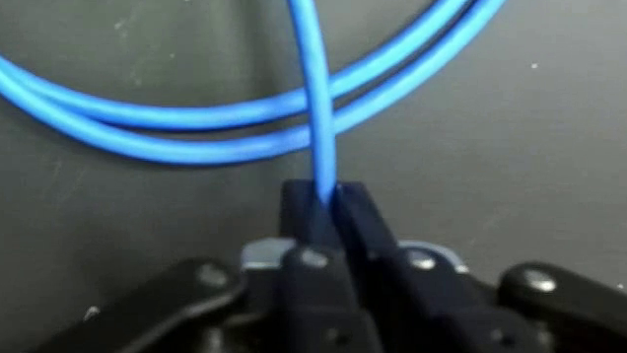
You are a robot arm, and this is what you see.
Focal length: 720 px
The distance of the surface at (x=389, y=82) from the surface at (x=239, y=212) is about two inches.
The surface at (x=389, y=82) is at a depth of eight inches.
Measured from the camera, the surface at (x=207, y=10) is seven inches away.
